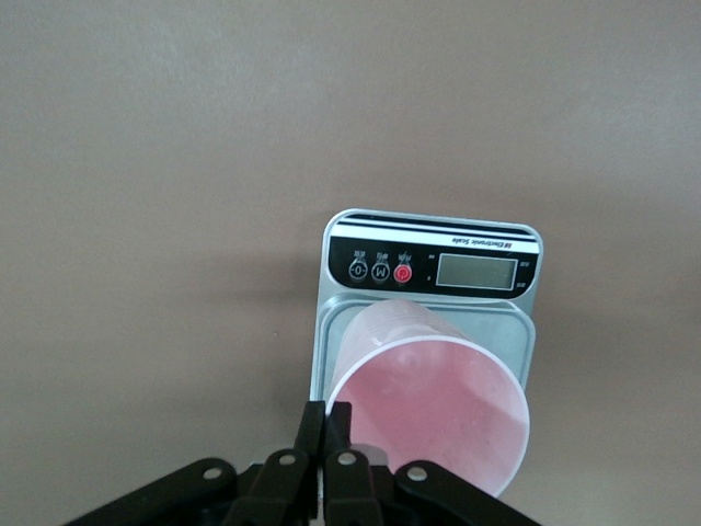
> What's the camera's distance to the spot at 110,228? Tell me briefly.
Looks like 264 mm.
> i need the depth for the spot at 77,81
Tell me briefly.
It's 243 mm away.
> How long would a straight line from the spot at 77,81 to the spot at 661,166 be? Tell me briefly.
About 382 mm apart.
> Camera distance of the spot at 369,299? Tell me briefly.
Close to 273 mm.
